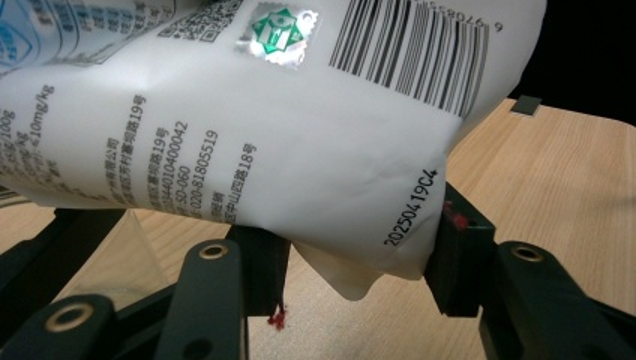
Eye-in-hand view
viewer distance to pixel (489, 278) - 2.8 in
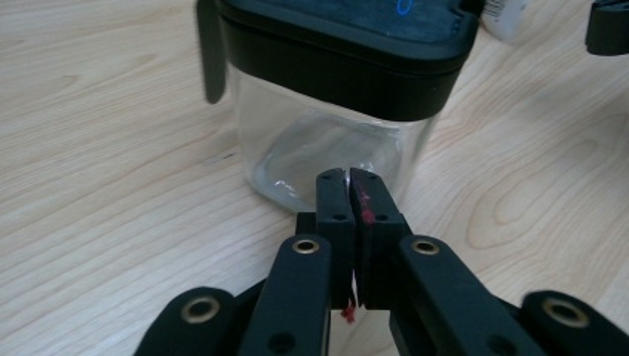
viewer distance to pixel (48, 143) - 6.5 in
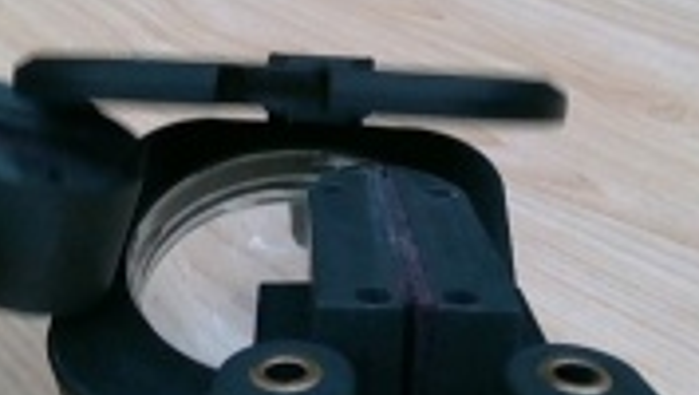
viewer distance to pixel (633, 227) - 10.8 in
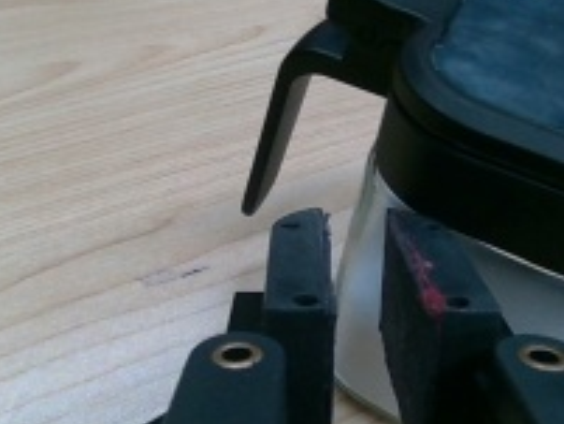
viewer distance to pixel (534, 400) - 2.4 in
